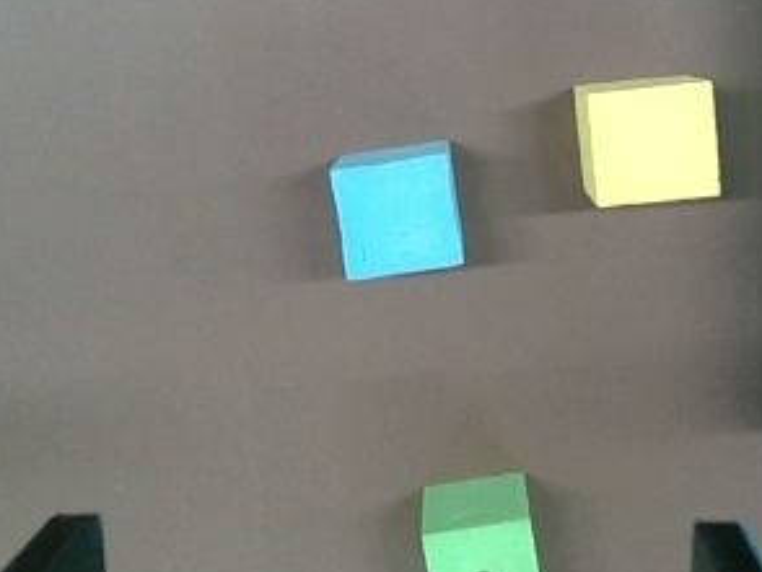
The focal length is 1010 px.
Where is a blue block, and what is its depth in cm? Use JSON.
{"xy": [395, 195], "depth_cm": 50.7}
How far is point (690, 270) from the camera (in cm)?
58.3
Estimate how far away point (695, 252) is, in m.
0.58
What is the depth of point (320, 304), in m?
0.58
